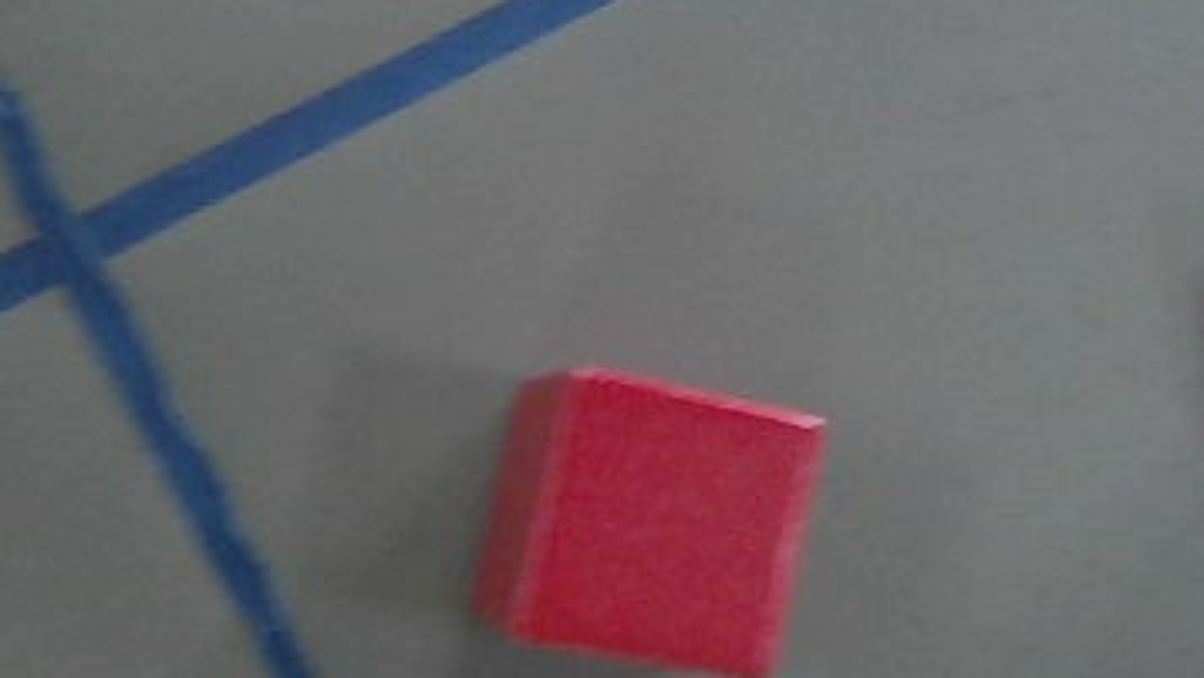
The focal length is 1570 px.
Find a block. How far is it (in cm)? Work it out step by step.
Position in the image: (649, 511)
Edge pixels: (621, 657), (675, 385)
Apparent span = sqrt((675 - 621)**2 + (657 - 385)**2) = 277 px
Real span ~ 4.9 cm
Distance from the camera = focal length * real span / apparent span = 1570 * 4.9 / 277 = 27.8 cm
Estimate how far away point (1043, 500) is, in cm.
33.9
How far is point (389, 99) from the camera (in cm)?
30.4
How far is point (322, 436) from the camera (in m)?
0.302
